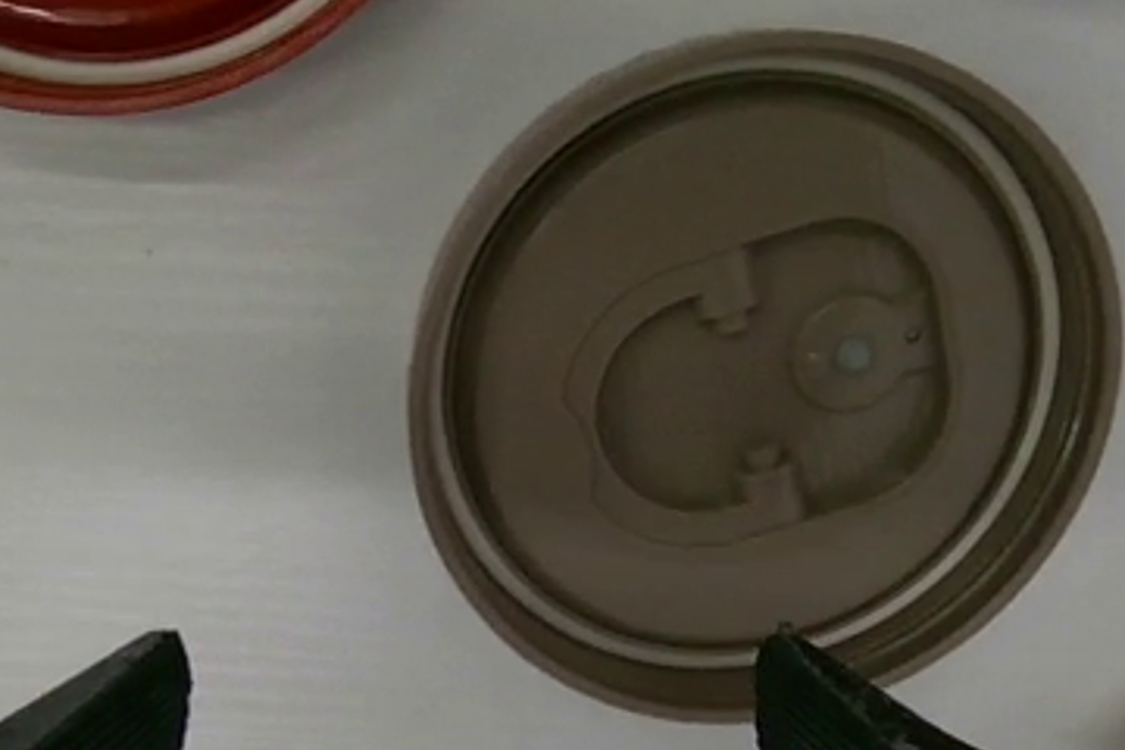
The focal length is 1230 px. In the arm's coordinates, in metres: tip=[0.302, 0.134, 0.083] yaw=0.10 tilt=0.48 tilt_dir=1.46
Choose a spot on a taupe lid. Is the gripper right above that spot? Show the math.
Taupe lid: pixel (764, 351)
Going straight down, the gripper lands at: (424, 470)
Offset right in the image ≈ 0.058 m
Offset up in the image ≈ 0.018 m
Image right, in the arm's axes = (cos(yaw), sin(yaw)) = (cos(0.10), sin(0.10)) = (0.995, 0.100)
Image up, in the arm's axes = (-sin(yaw), cos(yaw)) = (-0.100, 0.995)
Move = offset right * image right + offset up * image up = 0.058 * (0.995, 0.100) + 0.018 * (-0.100, 0.995) = (0.056, 0.024) m
New position = tip + move = (0.302, 0.134) + (0.056, 0.024) = (0.358, 0.158) m
Length of the move = sqrt(0.056^2 + 0.024^2) = 0.061 m
Lined up (within 0.02 m)? 0.061 >= 0.02, so no
